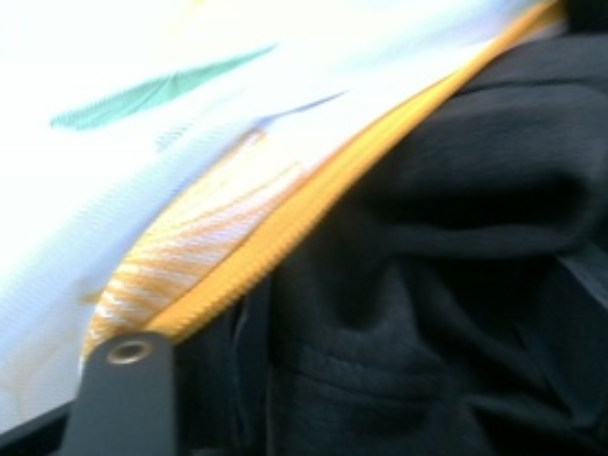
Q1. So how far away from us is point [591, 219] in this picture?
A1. 0.085 meters

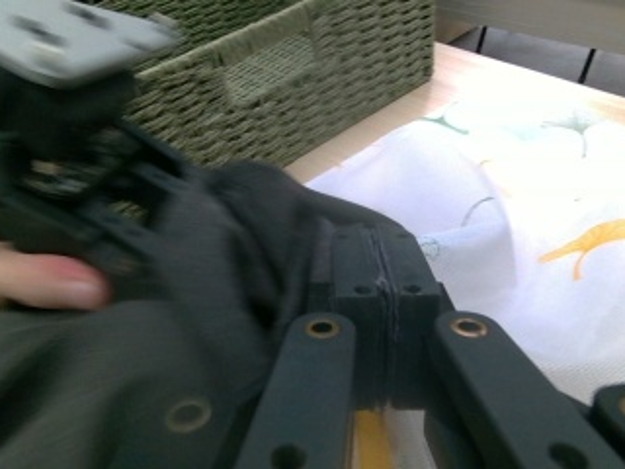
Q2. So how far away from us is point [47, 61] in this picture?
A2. 0.131 meters

